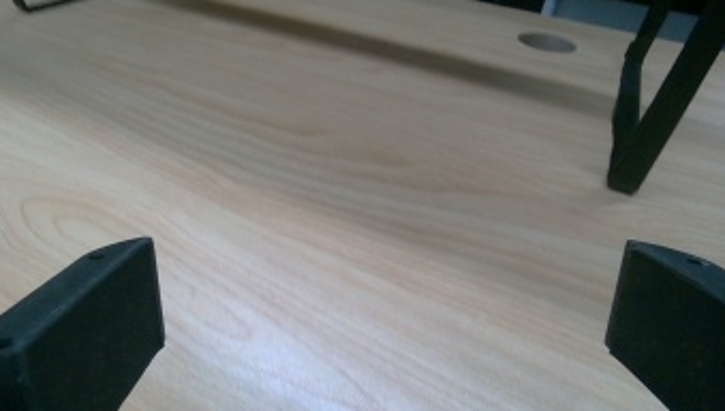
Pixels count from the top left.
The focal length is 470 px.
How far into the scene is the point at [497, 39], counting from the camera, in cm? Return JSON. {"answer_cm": 62.7}
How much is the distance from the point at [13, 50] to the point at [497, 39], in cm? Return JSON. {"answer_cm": 55.1}
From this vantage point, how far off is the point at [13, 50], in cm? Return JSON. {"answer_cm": 43.2}
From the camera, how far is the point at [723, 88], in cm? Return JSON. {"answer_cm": 55.9}
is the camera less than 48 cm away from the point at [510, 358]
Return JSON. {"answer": true}
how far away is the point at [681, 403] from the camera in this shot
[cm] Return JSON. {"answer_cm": 8.0}
